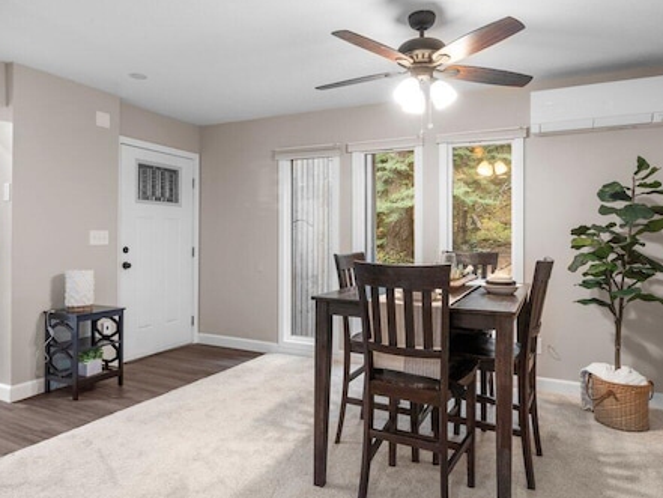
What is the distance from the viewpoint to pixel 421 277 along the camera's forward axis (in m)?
1.83

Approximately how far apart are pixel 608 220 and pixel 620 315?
0.76 m

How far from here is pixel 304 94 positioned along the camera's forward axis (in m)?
4.14

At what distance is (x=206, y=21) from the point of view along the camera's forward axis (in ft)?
9.11

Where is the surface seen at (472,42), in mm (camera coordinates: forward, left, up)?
(2242, -699, 1017)

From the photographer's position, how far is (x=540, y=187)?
3703 millimetres

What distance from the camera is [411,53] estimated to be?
8.17 feet

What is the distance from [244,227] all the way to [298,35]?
2567 millimetres

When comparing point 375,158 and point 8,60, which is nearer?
point 8,60

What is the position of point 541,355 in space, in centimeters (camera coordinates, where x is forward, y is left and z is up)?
(374, -172, -87)

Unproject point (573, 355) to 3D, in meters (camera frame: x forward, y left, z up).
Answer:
(3.63, -1.93, -0.84)

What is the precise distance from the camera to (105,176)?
4.23 metres

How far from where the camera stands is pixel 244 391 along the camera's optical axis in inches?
145

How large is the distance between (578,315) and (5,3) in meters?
4.31

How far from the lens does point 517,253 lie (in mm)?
3798

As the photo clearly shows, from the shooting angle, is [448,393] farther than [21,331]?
No

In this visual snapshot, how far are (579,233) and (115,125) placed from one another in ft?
13.1

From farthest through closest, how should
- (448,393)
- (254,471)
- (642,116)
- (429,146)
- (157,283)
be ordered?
(157,283)
(429,146)
(642,116)
(254,471)
(448,393)

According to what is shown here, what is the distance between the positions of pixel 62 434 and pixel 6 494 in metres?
0.69

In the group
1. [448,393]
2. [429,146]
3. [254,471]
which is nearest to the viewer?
[448,393]

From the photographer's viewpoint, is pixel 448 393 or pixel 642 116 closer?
pixel 448 393

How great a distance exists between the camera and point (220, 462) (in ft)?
8.36

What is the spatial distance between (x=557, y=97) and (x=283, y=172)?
2665 mm
